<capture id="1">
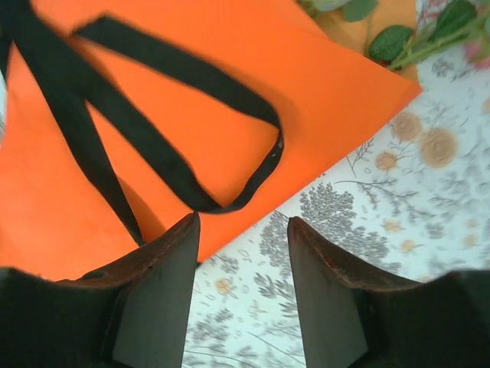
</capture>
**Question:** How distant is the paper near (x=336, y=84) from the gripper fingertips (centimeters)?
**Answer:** roughly 15.7 cm

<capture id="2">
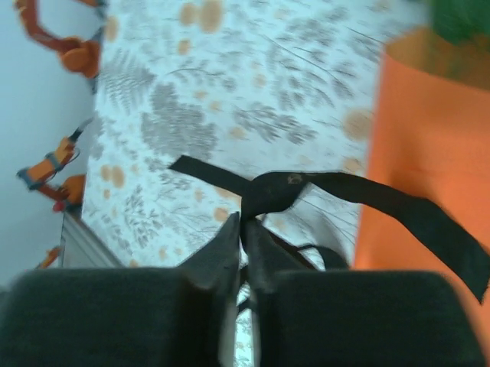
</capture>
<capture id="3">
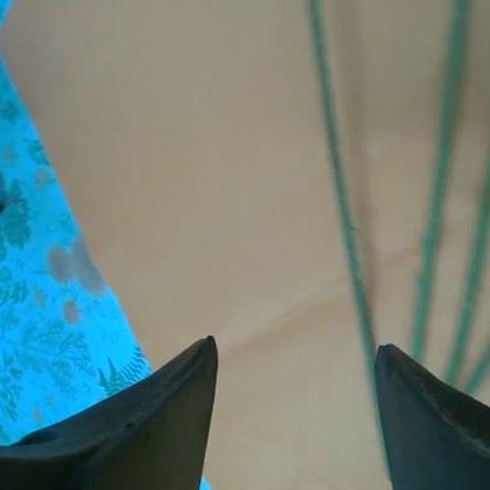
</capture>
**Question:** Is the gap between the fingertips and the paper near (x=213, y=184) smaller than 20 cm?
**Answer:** yes

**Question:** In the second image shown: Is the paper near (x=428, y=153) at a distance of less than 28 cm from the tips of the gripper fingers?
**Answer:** yes

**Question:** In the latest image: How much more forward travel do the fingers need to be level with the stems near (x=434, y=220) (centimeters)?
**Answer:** roughly 7.4 cm

